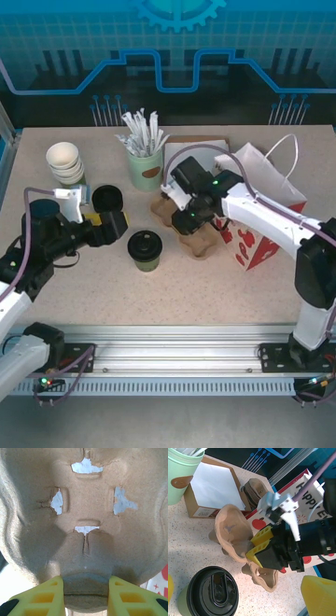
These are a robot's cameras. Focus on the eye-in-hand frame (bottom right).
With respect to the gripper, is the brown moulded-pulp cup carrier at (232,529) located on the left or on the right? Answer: My answer: left.
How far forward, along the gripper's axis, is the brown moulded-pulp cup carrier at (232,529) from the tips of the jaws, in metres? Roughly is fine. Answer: 0.21 m along the approach axis.
